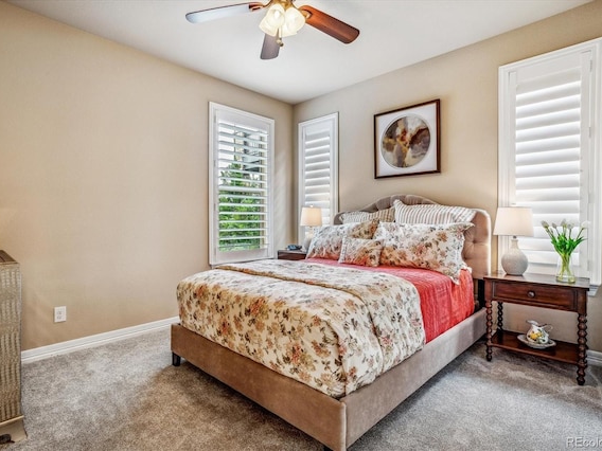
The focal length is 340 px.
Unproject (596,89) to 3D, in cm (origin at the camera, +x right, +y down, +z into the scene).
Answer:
(224, -104, 261)

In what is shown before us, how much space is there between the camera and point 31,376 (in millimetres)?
2398

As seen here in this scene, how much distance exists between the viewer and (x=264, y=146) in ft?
14.7

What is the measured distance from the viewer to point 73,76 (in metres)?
2.90

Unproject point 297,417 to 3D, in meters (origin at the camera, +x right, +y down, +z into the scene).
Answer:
(-0.02, 0.92, 1.63)

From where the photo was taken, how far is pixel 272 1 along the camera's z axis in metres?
2.14

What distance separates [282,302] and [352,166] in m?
2.82

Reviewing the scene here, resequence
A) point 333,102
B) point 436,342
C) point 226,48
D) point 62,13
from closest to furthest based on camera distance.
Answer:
point 436,342 → point 62,13 → point 226,48 → point 333,102

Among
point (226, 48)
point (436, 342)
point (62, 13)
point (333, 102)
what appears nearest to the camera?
point (436, 342)

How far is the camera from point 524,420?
187 cm

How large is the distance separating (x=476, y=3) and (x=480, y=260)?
2.08 m

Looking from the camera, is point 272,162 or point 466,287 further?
point 272,162

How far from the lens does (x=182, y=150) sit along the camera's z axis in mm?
3665

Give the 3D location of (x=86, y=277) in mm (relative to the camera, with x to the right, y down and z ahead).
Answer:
(-1917, 468, 2992)

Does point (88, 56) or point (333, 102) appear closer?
point (88, 56)

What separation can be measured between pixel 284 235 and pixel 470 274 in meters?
2.56

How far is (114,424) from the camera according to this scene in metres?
1.84

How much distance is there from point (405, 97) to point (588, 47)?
1.54 meters

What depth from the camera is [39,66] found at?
272 cm

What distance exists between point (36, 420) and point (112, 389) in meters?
0.42

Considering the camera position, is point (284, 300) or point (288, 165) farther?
point (288, 165)

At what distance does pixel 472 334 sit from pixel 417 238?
85 centimetres

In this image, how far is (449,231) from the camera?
2745mm
